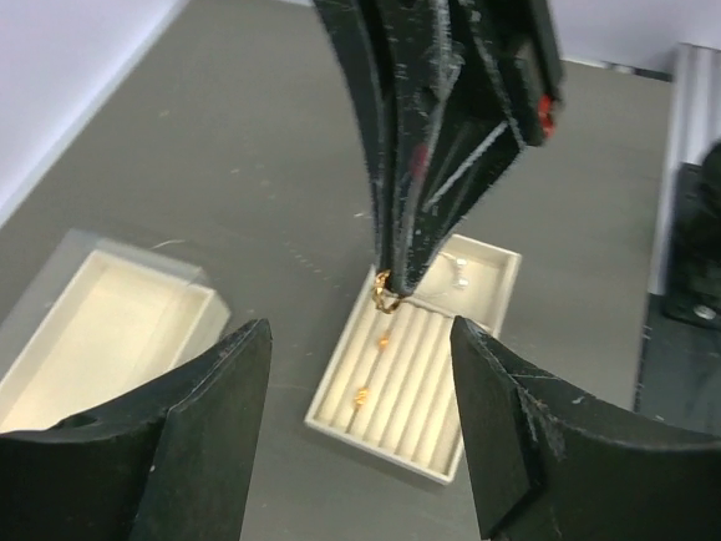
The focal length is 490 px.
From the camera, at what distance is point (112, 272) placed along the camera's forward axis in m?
0.47

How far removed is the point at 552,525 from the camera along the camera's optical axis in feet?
0.23

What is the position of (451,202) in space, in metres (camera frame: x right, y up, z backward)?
(0.038, 0.028, -0.204)

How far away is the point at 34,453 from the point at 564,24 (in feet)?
2.67

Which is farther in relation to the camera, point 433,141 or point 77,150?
point 77,150

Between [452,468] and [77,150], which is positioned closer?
[452,468]

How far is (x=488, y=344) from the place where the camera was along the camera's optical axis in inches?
4.67

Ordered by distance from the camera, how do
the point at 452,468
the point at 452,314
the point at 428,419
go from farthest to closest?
the point at 452,314 → the point at 428,419 → the point at 452,468

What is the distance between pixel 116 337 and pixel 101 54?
1.425ft

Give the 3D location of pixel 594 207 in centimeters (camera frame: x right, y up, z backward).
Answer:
(26.3, 7.1, -54.5)

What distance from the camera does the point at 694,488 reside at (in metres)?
0.04

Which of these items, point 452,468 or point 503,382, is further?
point 452,468

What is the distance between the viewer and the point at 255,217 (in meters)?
0.56

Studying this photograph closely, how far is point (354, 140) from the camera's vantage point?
1.974ft

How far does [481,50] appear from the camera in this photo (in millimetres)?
159

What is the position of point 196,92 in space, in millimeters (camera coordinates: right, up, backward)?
(-222, 240, -651)

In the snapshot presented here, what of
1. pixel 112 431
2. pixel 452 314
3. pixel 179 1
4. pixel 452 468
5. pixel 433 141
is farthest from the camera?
pixel 179 1

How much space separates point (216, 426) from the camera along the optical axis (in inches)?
3.77

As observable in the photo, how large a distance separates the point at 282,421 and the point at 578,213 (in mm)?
386

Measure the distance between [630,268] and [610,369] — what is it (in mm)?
117

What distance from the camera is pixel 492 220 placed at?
1.778 ft

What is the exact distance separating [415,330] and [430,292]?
0.159 ft
